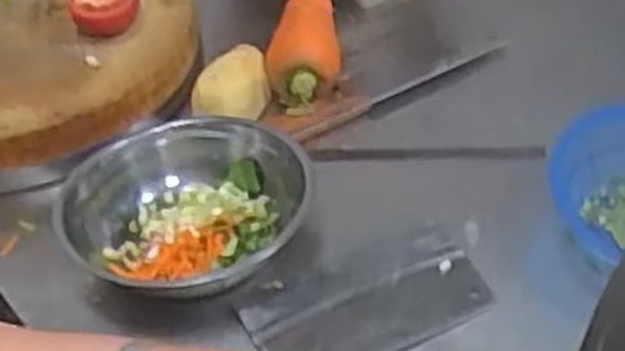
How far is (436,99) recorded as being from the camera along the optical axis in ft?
3.415

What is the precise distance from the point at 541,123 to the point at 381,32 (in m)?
0.210

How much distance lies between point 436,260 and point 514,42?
0.328 m

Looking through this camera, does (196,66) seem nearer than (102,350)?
No

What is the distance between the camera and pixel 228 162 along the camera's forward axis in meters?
0.894

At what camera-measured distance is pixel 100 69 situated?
93.5 cm

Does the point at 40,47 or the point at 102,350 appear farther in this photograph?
the point at 40,47

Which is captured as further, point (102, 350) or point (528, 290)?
point (528, 290)

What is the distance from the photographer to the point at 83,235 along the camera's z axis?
31.32 inches

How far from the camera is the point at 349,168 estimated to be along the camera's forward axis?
3.015ft

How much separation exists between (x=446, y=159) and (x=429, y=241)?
0.392ft

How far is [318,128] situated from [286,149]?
7.5cm

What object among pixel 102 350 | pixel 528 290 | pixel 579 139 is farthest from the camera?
pixel 579 139

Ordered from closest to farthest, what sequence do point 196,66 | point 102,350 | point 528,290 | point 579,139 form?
1. point 102,350
2. point 528,290
3. point 579,139
4. point 196,66

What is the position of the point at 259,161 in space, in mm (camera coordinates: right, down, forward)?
(-46, -13, 894)

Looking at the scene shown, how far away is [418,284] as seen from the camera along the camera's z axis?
2.634ft

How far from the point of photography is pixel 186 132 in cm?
89.3

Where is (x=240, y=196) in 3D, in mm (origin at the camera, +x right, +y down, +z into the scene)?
(-62, 18, 880)

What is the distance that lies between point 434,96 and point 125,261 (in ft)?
1.245

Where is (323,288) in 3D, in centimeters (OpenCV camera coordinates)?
(1.0, 9.1, 80.4)

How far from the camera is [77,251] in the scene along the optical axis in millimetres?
793

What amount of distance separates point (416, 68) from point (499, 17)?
0.127 meters

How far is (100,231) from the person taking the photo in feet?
2.705
